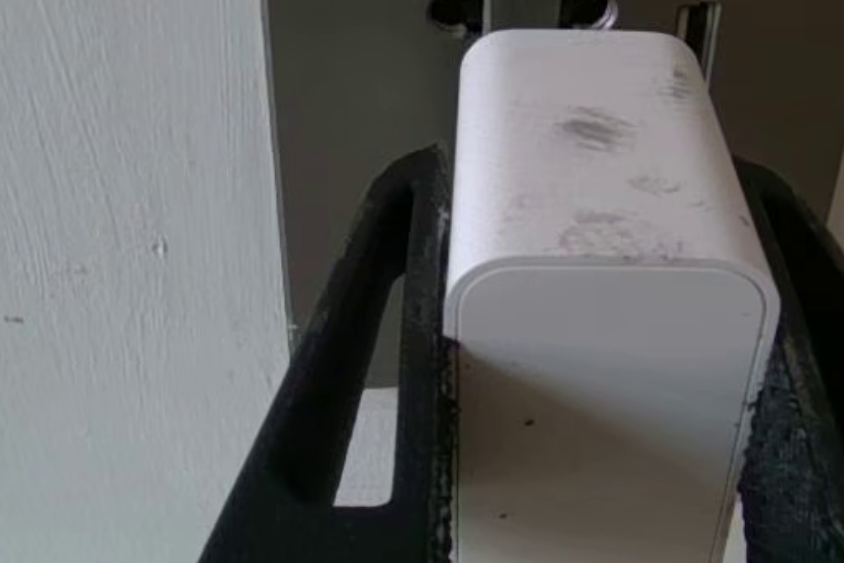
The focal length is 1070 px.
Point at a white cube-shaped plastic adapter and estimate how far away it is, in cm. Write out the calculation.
Location: (609, 287)
Opposite edges: (453, 339), (769, 346)
Apparent size = sqrt((769 - 453)**2 + (346 - 339)**2) = 316 px
Actual size ~ 2.9 cm
Distance = focal length * actual size / apparent size = 1070 * 2.9 / 316 = 9.8 cm
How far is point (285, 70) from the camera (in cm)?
15.1
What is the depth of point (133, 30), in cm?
15.4
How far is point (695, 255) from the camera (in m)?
0.10
